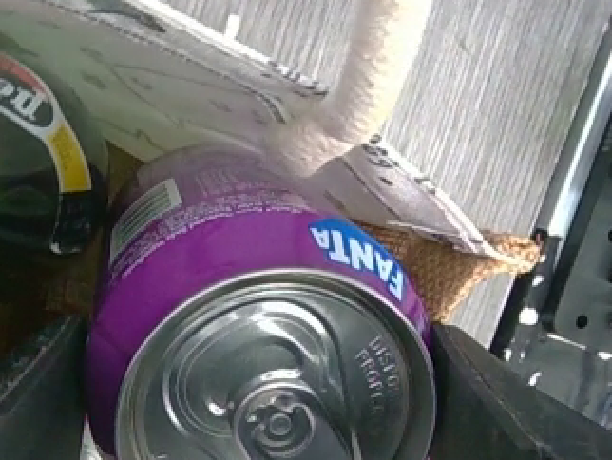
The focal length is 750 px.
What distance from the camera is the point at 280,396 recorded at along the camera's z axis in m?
0.116

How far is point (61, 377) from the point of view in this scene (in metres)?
0.119

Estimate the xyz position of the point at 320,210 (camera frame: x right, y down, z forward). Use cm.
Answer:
(0.2, -0.3, 12.7)

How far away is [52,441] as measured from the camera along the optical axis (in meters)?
0.114

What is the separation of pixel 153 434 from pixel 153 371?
0.011 m

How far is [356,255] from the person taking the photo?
0.393 feet

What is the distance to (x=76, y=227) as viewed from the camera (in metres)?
0.153

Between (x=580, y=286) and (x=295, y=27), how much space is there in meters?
0.167

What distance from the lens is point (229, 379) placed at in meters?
0.116

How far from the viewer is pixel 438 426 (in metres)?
0.126

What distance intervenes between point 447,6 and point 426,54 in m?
0.021

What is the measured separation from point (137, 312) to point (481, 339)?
0.790 ft

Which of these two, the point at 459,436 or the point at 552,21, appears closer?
the point at 459,436

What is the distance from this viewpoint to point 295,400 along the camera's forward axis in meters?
0.117

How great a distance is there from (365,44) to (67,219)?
0.078 metres

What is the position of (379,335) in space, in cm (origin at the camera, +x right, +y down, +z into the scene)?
(1.1, 1.7, 11.8)

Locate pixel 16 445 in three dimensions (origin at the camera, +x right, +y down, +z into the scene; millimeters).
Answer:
(-39, 29, 96)

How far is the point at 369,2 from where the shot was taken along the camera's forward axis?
0.312 feet

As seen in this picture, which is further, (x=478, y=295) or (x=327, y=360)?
(x=478, y=295)

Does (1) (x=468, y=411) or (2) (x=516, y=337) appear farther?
(2) (x=516, y=337)

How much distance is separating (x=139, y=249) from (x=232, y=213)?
18mm
